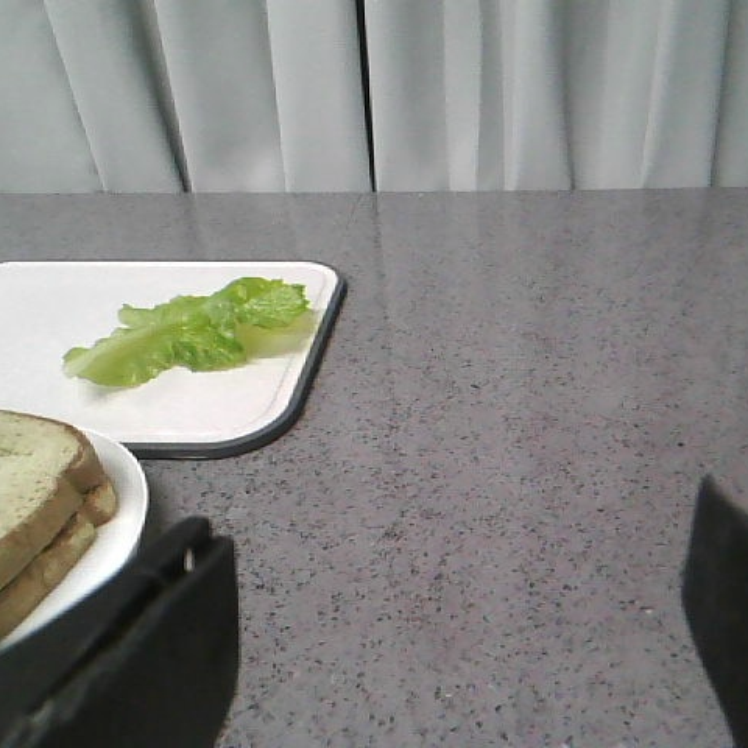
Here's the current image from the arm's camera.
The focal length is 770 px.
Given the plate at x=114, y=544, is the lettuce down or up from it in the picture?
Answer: up
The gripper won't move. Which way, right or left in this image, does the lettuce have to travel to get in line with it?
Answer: right
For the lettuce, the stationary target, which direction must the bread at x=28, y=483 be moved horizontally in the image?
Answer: right
